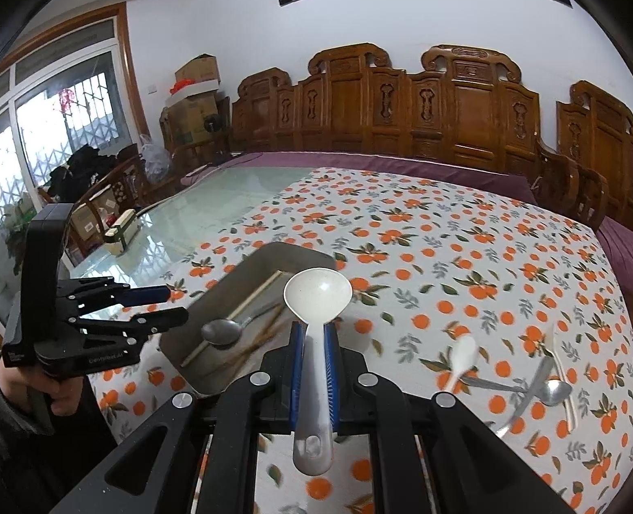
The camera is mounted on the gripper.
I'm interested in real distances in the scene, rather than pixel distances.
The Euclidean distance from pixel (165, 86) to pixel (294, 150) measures 151.2 centimetres.
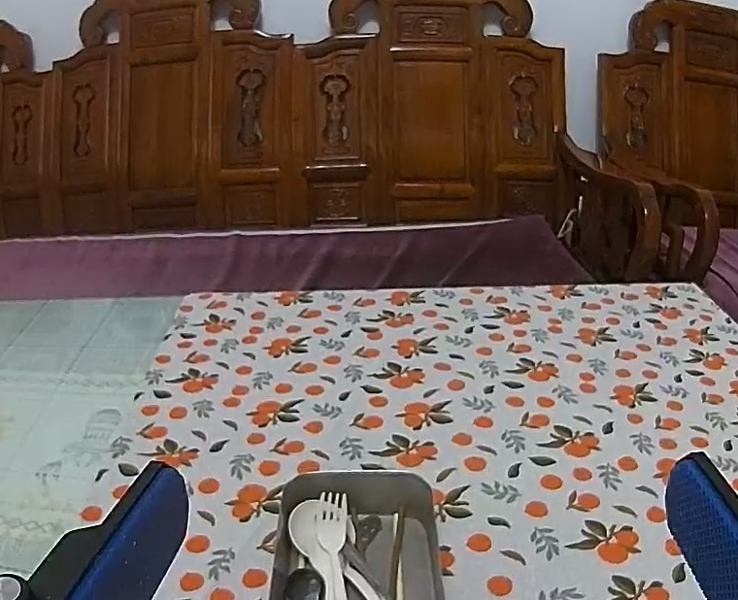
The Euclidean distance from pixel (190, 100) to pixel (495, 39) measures 80.9 centimetres.
